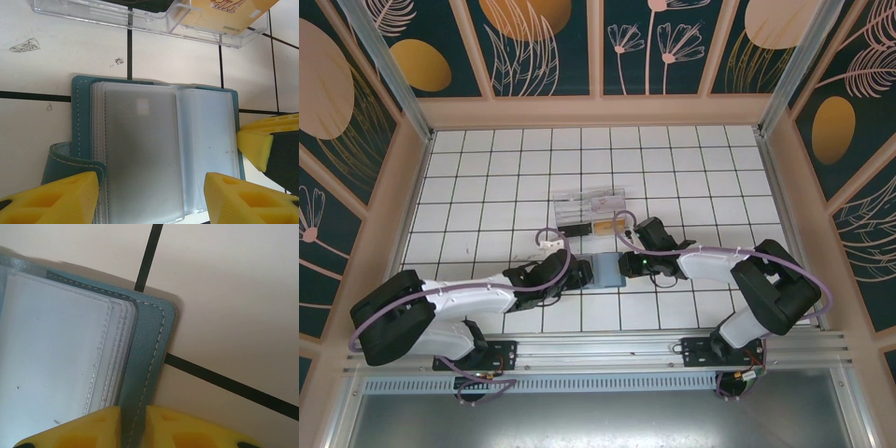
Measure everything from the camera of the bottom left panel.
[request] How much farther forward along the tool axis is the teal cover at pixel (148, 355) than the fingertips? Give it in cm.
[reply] 0.6 centimetres
